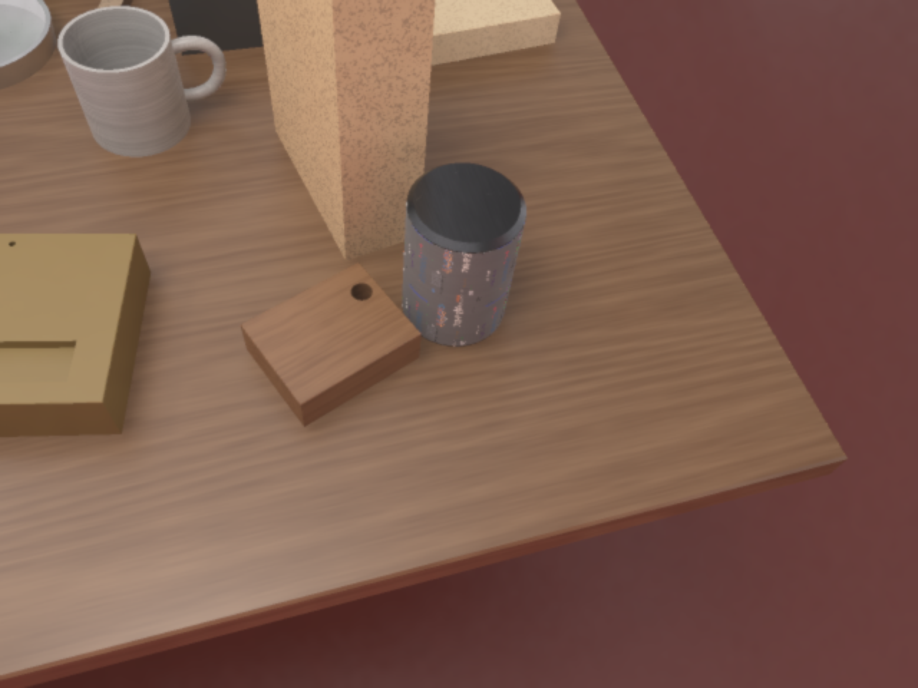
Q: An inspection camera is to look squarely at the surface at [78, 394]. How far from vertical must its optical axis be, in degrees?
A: 2°.
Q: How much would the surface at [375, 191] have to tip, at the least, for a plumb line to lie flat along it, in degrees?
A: 0°.
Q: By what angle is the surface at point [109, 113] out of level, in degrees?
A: 90°.
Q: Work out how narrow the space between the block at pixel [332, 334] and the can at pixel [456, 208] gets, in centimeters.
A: 0.9 cm.
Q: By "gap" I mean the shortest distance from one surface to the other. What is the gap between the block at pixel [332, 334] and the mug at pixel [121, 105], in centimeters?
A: 20.1 cm.
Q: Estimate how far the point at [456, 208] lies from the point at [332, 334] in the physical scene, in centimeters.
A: 11.7 cm.
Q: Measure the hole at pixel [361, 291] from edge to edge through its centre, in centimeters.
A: 1.5 cm.
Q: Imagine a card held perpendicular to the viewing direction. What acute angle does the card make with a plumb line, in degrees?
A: 57°.
